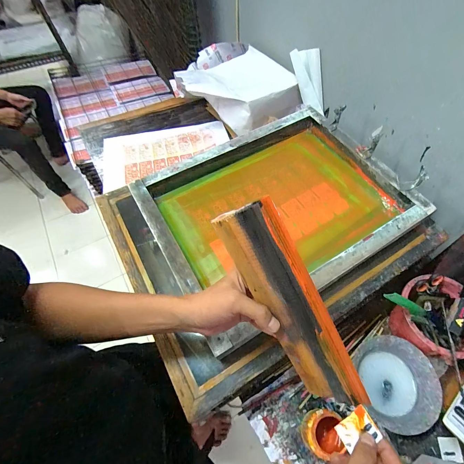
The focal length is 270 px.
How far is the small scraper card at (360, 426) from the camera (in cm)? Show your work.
Edges: (354, 407), (377, 443)
True span ≈ 4.7 cm
Apparent span = √((377 - 354)² + (443 - 407)²) = 43 px
Distance from the camera = focal length · true span / apparent span = 270 · 4.7 / 43 = 29.5 cm
